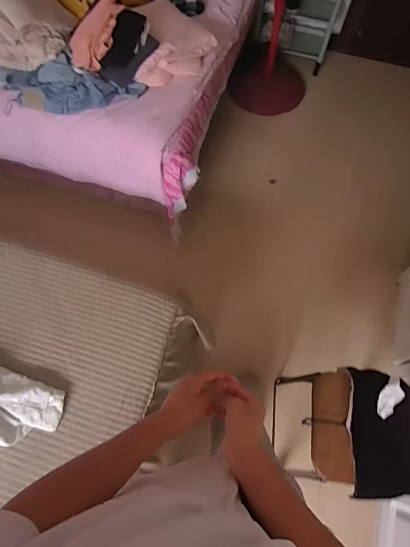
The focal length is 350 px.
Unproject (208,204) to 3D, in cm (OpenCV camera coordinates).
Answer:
(2.5, -42.0, 214.0)

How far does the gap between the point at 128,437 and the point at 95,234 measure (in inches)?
57.97

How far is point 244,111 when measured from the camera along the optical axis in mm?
2136

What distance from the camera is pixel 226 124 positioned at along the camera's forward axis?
6.965 ft

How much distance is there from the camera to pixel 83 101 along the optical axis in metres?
1.322

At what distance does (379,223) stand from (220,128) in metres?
1.080

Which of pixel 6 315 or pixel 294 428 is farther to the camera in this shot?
pixel 294 428

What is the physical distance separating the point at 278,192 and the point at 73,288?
4.931 feet

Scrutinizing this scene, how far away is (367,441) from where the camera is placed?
0.923 m

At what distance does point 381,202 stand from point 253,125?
0.887m

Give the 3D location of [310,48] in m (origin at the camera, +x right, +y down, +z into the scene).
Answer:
(0.619, -1.318, 2.048)

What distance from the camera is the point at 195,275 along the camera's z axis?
6.782ft

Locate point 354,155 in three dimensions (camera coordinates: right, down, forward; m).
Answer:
(0.891, -0.705, 2.081)

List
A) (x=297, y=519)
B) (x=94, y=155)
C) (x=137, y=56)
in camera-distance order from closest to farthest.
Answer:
(x=297, y=519), (x=137, y=56), (x=94, y=155)

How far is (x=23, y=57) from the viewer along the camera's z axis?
49.96 inches

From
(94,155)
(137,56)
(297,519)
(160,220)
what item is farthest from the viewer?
(160,220)

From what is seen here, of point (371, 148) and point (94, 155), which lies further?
point (371, 148)

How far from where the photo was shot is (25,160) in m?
1.486

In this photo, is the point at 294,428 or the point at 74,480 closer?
the point at 74,480

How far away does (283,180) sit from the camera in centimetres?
218.1

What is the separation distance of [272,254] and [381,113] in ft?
3.348

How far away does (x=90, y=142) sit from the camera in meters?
1.395

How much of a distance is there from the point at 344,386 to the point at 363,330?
0.705m
